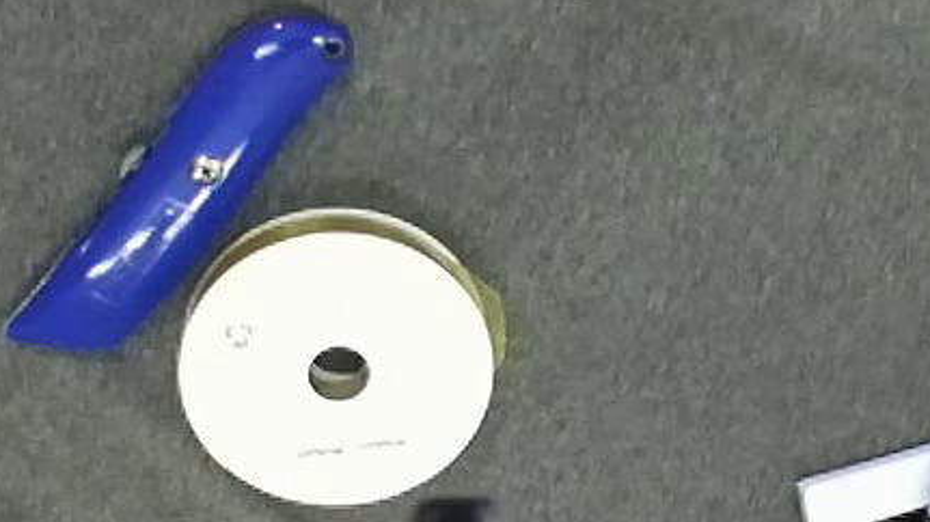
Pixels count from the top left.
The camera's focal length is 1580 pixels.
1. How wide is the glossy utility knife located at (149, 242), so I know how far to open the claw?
Approx. 3.3 centimetres.
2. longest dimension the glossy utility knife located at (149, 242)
Approx. 13.5 centimetres.
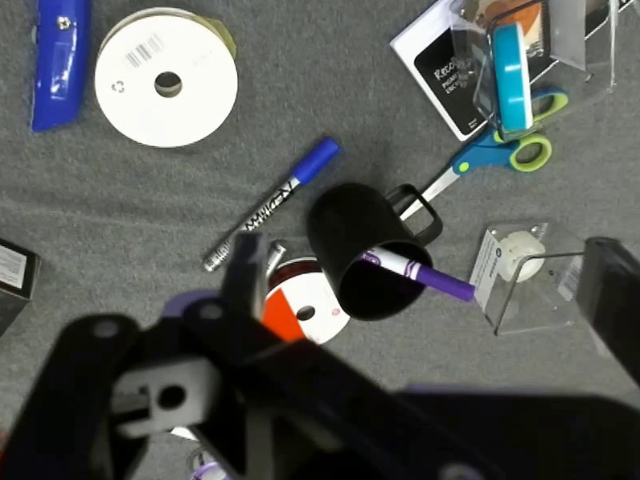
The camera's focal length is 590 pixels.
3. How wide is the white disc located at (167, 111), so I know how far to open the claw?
Approx. 10.0 centimetres.
